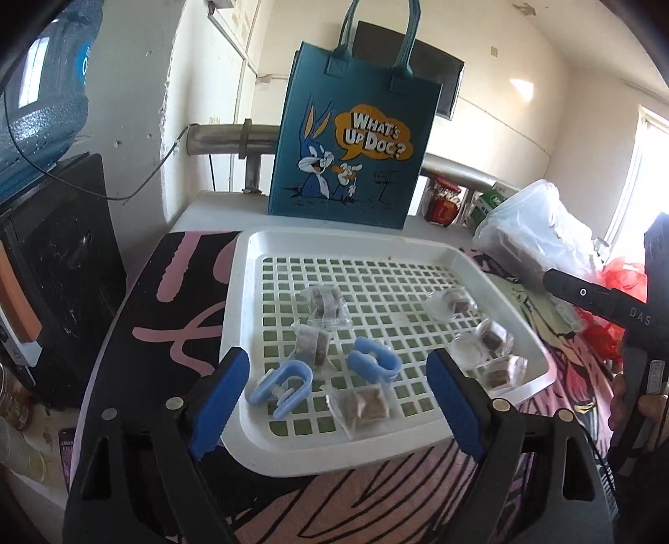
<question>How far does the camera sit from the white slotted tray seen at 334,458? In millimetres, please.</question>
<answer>Estimated at 109 millimetres.</answer>
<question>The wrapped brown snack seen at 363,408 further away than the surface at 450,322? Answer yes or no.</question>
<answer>no</answer>
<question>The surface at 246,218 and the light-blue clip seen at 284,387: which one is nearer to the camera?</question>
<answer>The light-blue clip seen at 284,387.</answer>
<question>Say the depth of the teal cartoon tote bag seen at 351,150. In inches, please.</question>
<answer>It's 15.1 inches away.</answer>
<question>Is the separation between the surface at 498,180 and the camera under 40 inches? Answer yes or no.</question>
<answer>yes</answer>
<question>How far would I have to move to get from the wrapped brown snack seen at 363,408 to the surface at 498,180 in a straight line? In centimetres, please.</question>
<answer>~68.4 centimetres</answer>
